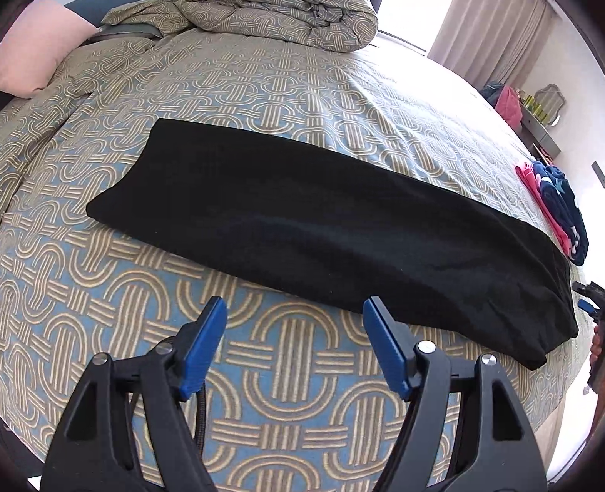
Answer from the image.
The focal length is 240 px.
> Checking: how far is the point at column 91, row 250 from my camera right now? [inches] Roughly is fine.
Approximately 6in
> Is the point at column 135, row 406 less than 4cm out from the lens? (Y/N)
N
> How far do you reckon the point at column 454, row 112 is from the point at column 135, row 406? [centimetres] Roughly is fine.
Approximately 84cm
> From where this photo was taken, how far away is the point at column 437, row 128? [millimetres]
Approximately 397mm
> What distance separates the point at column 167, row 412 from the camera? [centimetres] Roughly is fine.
Approximately 4cm
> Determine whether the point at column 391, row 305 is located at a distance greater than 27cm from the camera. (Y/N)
N
